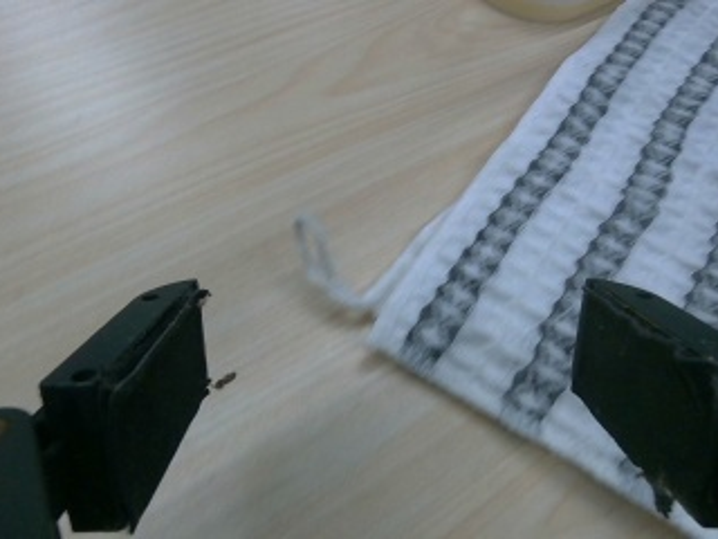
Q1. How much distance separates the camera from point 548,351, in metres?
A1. around 0.157 metres

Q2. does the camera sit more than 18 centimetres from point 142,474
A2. no

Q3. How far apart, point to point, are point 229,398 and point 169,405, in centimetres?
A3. around 6.5 centimetres

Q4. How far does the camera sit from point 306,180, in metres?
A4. around 0.187 metres

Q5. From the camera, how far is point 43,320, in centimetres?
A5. around 15.1 centimetres

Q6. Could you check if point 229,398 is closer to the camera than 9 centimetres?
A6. no

